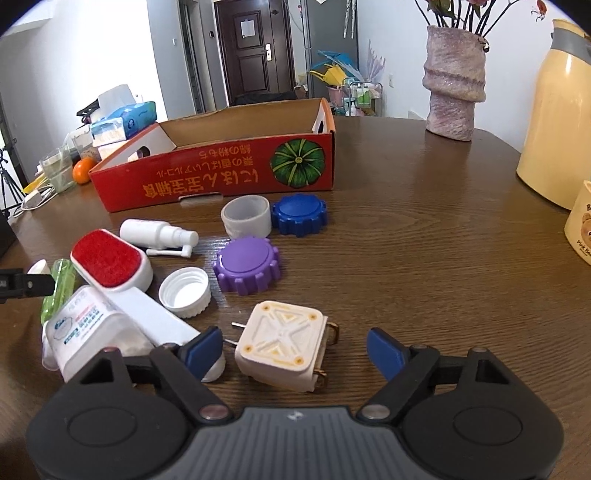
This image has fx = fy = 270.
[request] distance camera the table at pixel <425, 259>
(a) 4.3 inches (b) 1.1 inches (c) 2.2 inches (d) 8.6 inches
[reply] (d)
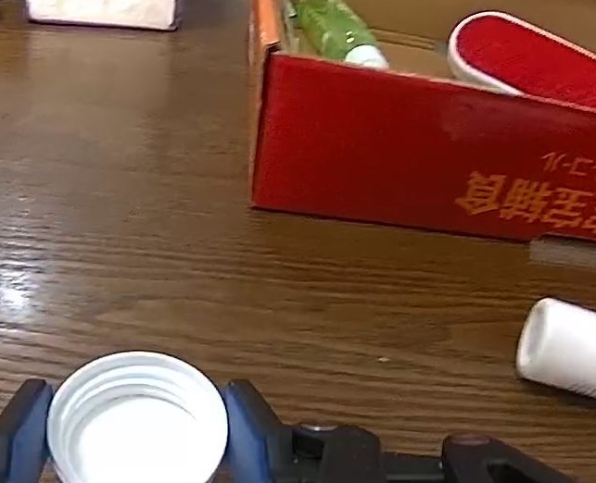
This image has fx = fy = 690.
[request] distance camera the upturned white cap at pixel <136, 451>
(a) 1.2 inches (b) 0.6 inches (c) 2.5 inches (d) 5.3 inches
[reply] (d)
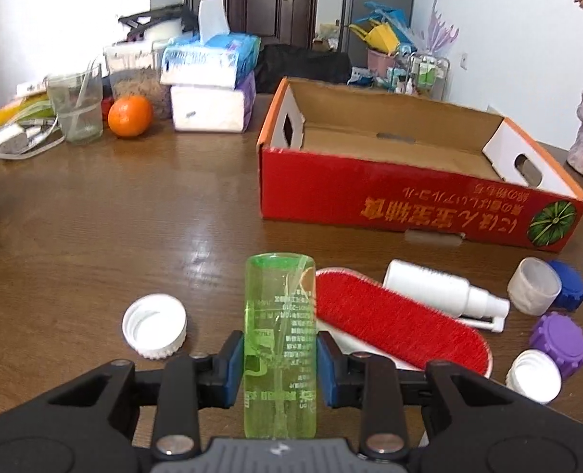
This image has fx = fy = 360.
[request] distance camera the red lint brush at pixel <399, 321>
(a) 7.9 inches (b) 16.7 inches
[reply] (a)
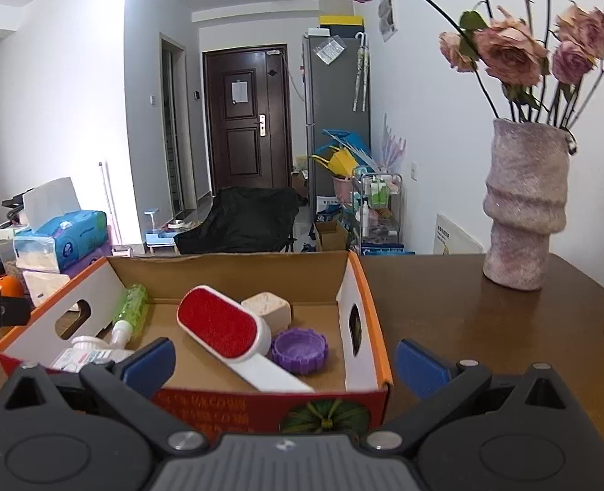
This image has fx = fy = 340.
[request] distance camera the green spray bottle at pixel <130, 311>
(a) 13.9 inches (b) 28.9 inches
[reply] (a)
